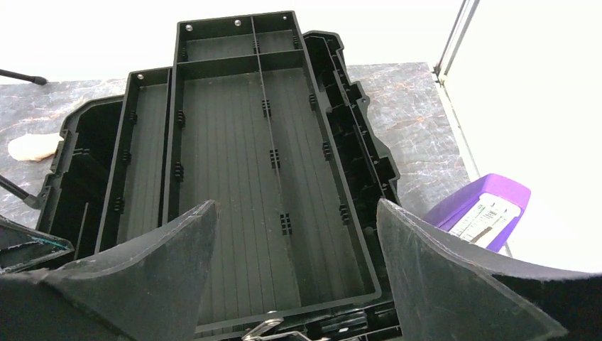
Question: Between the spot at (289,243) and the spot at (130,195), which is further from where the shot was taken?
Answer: The spot at (130,195)

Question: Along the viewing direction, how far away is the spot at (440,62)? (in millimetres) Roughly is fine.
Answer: 669 mm

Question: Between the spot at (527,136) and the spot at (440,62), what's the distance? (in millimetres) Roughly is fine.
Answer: 295 mm

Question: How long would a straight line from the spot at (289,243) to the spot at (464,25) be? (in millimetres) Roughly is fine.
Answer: 568 mm

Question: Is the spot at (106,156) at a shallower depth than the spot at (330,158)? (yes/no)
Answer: No

